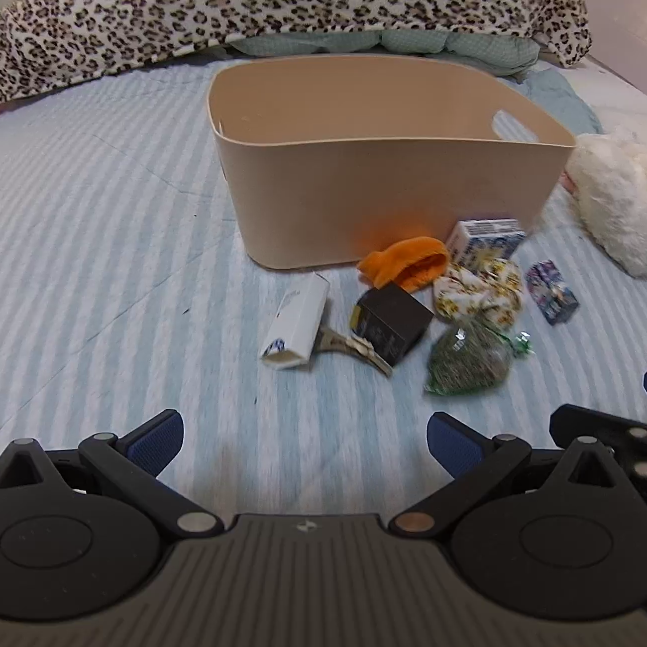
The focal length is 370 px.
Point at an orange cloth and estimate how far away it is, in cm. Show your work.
Pixel: (405, 262)
Endpoints: (365, 283), (448, 250)
Size in the image = sqrt((448 - 365)**2 + (283 - 250)**2) = 89 px
Actual size ~ 6.5 cm
Depth = focal length * actual size / size in the image = 370 * 6.5 / 89 = 27.0 cm
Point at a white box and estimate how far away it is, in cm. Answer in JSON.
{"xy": [296, 324], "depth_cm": 22.3}
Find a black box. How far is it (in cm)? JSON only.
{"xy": [393, 318], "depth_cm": 22.5}
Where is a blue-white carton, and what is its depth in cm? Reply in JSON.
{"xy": [485, 239], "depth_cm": 24.9}
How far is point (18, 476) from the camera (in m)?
0.07
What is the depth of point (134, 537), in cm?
5.2
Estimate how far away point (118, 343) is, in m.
0.24
